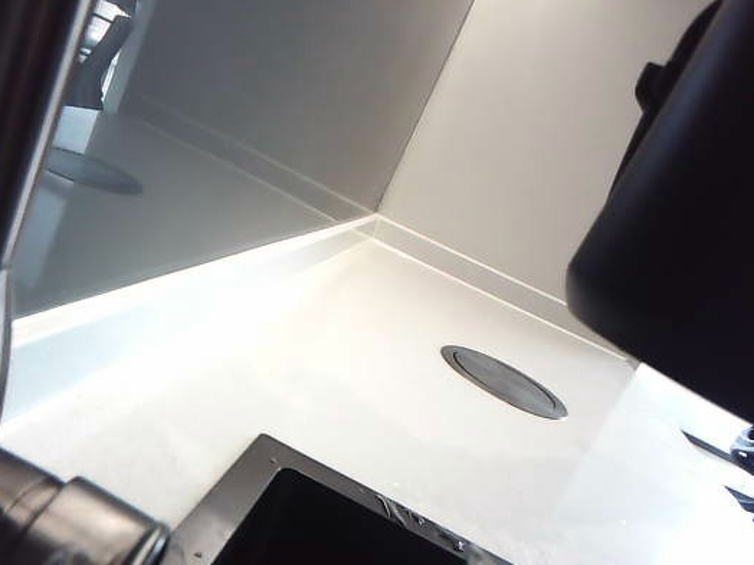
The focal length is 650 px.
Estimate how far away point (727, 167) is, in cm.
12.9
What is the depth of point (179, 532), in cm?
31.3
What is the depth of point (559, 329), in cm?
129.9
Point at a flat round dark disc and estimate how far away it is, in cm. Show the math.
Position in the image: (502, 380)
Edge pixels: (442, 347), (565, 416)
Apparent size = √((565 - 442)² + (416 - 347)²) = 141 px
True size ≈ 16.4 cm
Depth = focal length · true size / apparent size = 650 · 16.4 / 141 = 75.6 cm
